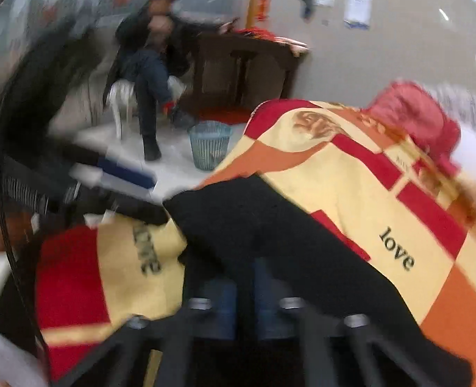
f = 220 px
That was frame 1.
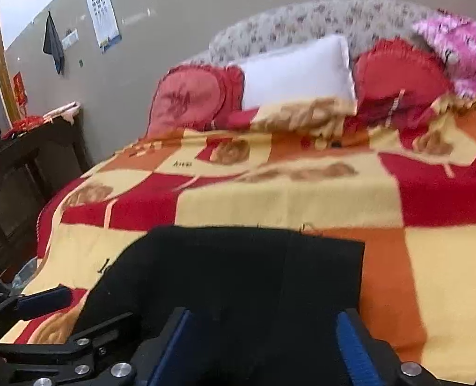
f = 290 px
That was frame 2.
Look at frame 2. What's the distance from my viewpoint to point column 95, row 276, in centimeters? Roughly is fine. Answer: 32 cm.
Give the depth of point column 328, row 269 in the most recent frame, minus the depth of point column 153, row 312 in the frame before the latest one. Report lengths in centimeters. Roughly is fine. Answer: 5 cm.
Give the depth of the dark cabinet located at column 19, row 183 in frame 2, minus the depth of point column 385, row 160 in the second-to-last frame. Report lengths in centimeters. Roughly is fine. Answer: 182 cm.
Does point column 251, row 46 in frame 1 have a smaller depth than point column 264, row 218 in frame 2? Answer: No.
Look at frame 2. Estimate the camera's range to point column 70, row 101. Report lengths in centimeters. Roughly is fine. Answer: 170 cm.
